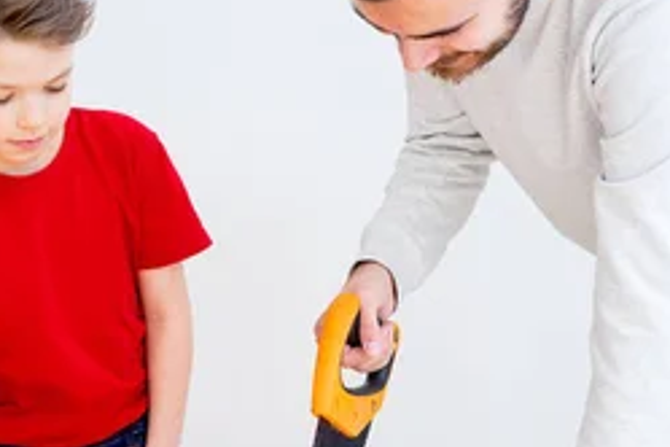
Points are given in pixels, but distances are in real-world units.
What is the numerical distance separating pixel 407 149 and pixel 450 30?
1.54 ft

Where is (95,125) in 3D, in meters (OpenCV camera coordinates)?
(-0.27, -0.11, 1.76)

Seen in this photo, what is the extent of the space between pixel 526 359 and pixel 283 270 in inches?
16.2

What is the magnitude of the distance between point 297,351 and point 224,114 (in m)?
0.39

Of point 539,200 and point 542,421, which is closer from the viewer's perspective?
point 539,200

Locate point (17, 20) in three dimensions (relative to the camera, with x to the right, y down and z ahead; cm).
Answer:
(-32, -20, 157)

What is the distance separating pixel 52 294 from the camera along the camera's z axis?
169cm

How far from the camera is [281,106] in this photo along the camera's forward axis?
248 cm

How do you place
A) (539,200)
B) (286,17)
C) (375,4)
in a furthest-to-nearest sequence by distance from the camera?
(286,17) → (539,200) → (375,4)

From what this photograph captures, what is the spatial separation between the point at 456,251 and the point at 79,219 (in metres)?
0.92

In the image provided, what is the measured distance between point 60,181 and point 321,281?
850 millimetres

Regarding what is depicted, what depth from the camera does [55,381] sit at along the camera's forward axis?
169 cm

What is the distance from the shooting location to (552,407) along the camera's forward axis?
8.28 feet

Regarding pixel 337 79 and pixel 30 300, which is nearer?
pixel 30 300

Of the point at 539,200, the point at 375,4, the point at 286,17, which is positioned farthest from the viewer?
the point at 286,17

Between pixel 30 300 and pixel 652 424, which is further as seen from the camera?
pixel 30 300

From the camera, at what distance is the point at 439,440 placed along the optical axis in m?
2.53

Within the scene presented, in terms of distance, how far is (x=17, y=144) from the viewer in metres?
1.62

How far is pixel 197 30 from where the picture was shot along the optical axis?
8.07 feet

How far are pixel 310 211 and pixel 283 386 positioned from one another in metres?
0.28

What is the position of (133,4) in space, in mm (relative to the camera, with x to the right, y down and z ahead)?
(-314, -341, 2452)

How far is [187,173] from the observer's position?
2486 mm

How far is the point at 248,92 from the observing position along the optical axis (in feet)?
8.11
